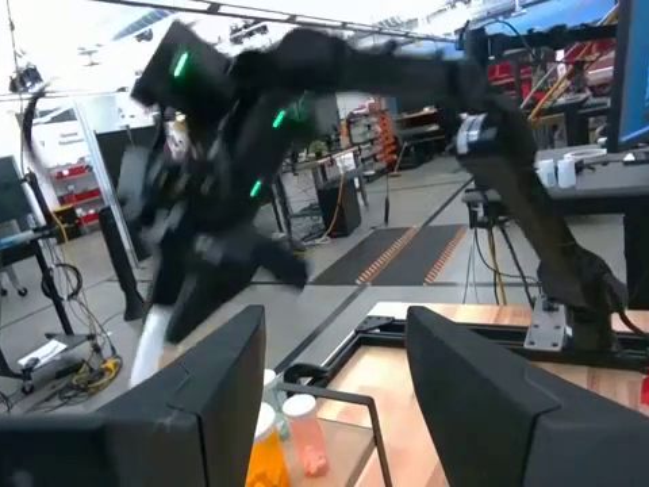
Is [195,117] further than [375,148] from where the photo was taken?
No

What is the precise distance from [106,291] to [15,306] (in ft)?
2.484

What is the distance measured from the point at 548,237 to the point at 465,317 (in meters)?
0.317

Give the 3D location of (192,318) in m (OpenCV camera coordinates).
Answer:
(-0.098, 0.056, 0.320)

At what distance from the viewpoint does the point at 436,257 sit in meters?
3.437

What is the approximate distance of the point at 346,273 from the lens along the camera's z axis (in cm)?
358.2

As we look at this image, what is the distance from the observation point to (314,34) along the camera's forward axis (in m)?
0.342

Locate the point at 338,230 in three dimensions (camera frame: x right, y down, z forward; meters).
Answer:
(0.142, -0.136, 4.685)

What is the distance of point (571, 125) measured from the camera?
2690 mm

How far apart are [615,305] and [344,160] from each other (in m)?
4.366

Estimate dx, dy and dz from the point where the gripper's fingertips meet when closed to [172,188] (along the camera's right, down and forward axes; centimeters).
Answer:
(-10.8, -5.8, 18.7)

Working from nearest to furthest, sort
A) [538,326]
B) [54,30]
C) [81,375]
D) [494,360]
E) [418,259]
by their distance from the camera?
1. [494,360]
2. [538,326]
3. [81,375]
4. [418,259]
5. [54,30]

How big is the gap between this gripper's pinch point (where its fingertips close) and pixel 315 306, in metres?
3.050

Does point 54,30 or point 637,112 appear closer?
point 637,112

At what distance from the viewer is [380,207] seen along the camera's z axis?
16.805 ft

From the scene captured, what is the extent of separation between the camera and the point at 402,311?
0.901 m

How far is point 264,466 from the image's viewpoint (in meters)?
0.318

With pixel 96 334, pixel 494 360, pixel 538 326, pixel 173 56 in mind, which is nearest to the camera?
pixel 494 360

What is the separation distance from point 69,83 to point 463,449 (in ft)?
16.730

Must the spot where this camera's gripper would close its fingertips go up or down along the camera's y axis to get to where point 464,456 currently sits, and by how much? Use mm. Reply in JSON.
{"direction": "down", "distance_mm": 18}

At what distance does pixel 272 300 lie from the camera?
3.421 metres

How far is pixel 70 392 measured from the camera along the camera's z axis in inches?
98.51

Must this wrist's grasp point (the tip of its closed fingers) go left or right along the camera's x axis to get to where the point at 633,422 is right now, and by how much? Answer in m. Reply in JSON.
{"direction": "right", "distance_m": 0.030}

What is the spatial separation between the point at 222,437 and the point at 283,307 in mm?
3207

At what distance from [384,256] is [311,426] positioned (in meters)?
3.461

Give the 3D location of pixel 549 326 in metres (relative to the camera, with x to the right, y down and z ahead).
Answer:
(0.347, 0.129, 0.695)

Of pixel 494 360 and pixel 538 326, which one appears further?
pixel 538 326
